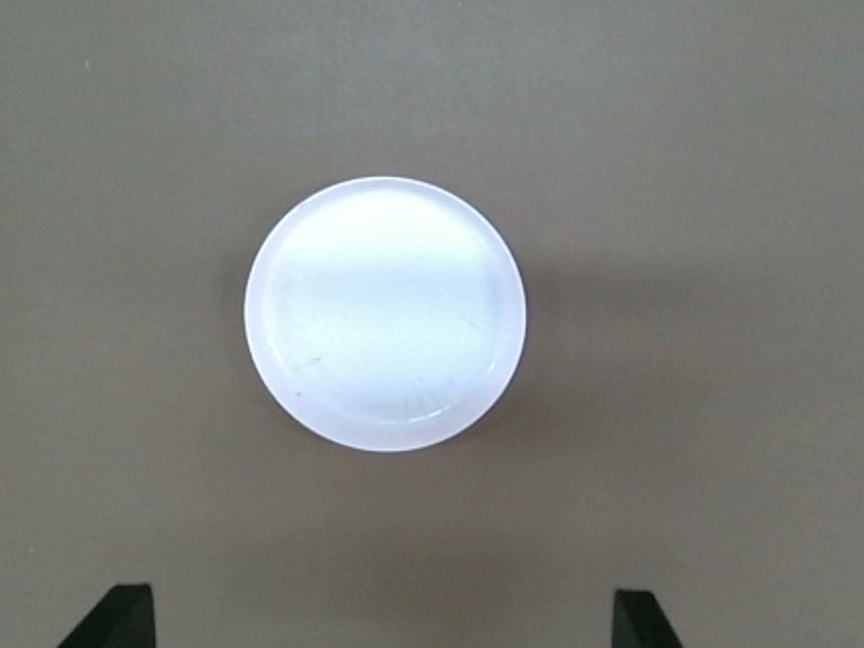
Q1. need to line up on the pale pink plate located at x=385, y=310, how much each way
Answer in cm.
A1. left 2.4 cm, up 2.7 cm

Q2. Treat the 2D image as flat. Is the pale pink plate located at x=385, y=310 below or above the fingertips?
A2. above

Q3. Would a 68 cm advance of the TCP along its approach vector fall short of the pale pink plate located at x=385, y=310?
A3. no

